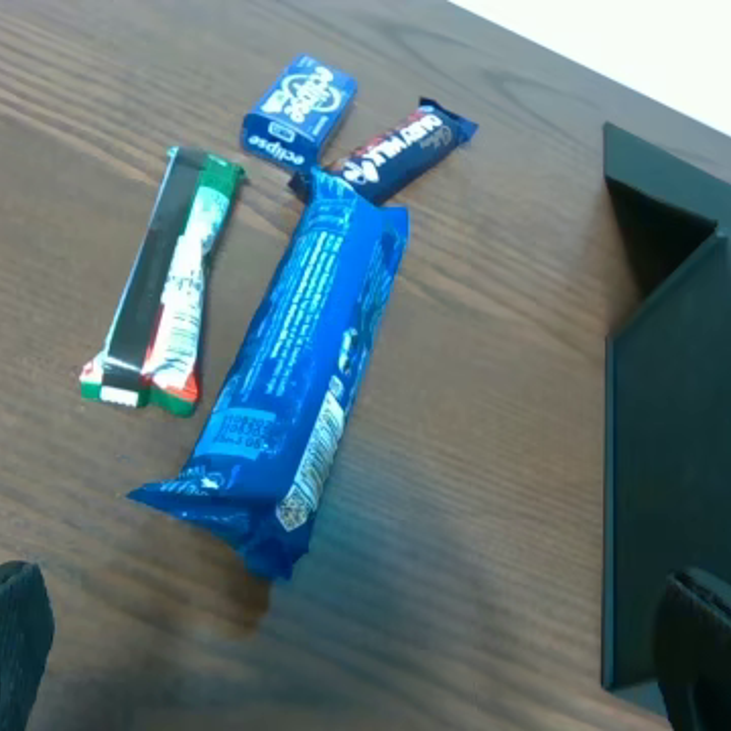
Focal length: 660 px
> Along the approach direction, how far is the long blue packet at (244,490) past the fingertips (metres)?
I'd say 0.081 metres.
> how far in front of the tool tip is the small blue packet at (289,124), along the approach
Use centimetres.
It's 27.2 centimetres.
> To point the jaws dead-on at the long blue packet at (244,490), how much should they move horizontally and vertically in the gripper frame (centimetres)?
The alignment correction needed for the long blue packet at (244,490) in the tool frame is 2.8 centimetres to the left and 4.1 centimetres down.
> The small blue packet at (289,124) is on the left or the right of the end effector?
Pretty sure it's left.
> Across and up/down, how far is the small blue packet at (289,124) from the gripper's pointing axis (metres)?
Go 0.028 metres to the left and 0.037 metres up.
